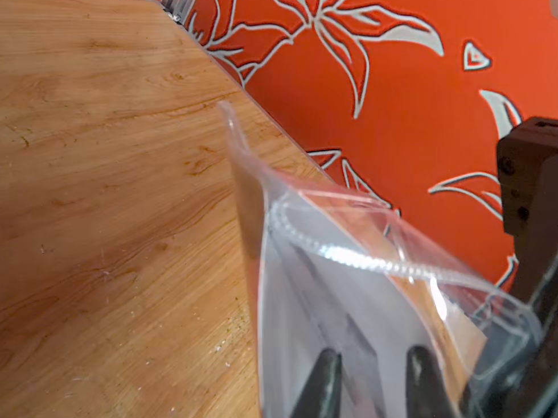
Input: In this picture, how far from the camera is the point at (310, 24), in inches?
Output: Close to 22.8 in.
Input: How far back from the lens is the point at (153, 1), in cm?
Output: I'd estimate 62.5 cm.
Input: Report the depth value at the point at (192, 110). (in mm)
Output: The depth is 509 mm.
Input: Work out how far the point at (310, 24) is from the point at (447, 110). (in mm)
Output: 250 mm
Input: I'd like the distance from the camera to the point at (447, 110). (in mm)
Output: Roughly 510 mm.
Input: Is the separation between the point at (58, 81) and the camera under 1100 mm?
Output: Yes.
